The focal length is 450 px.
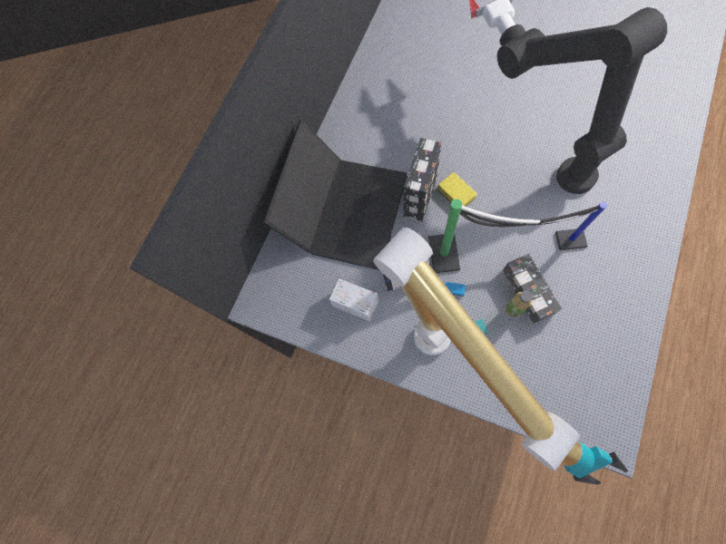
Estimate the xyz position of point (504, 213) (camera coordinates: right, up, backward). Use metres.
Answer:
(0.438, 0.182, -1.407)

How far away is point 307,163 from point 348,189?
16.6 cm

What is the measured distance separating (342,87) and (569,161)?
80.2 centimetres

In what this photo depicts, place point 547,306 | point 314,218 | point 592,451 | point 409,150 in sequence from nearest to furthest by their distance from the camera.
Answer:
point 592,451 → point 547,306 → point 314,218 → point 409,150

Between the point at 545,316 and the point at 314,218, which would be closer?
the point at 545,316

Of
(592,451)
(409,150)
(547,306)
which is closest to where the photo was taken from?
(592,451)

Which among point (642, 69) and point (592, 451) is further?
point (642, 69)

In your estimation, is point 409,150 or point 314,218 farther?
point 409,150

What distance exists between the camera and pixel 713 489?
1.868m

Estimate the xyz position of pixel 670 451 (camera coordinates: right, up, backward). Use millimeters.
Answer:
(1302, -764, -1923)

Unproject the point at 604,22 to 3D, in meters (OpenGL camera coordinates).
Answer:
(0.854, 0.883, -1.601)

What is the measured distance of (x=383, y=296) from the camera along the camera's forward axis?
135.6 centimetres

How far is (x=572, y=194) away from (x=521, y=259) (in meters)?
0.312

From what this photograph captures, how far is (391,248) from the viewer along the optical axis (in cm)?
85.1

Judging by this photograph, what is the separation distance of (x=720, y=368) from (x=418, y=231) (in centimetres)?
163.6

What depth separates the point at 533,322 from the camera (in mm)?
1290

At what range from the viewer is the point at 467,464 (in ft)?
6.463

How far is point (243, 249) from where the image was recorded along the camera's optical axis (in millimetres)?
1321

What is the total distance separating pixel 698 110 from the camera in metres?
1.464

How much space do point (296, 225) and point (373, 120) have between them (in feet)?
1.616

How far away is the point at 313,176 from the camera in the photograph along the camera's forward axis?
1.395m

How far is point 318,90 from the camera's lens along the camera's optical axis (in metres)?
1.449

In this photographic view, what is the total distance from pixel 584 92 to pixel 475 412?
1114mm
